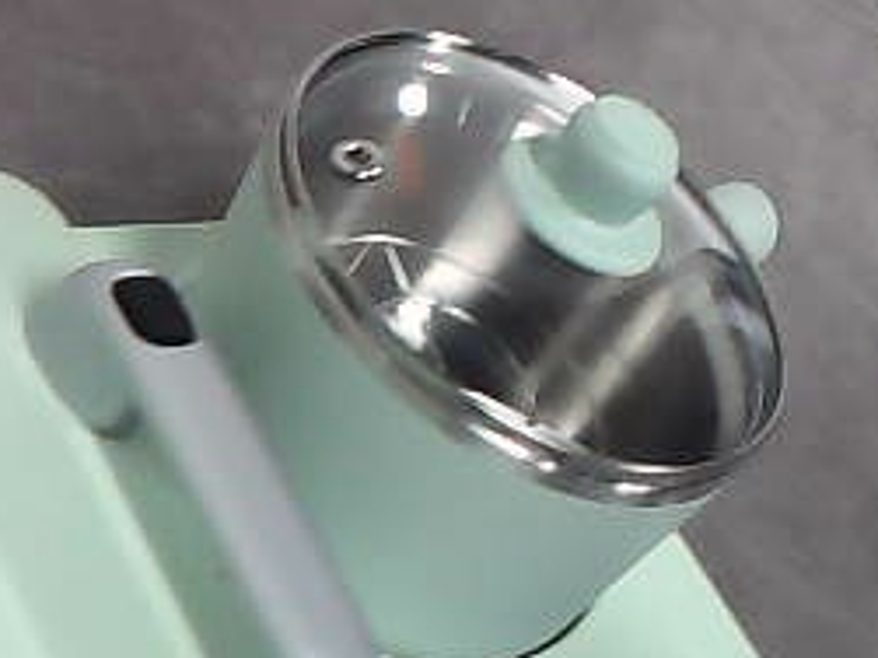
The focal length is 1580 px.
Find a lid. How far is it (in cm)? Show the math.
Position in the image: (501, 232)
Opposite edges: (285, 127), (780, 389)
Size in the image = √((780 − 285)² + (389 − 127)²) = 560 px
True size ≈ 15.3 cm
Distance = focal length × true size / size in the image = 1580 × 15.3 / 560 = 43.2 cm
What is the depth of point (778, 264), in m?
0.787
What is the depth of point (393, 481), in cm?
38.6
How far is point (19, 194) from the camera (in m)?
0.422
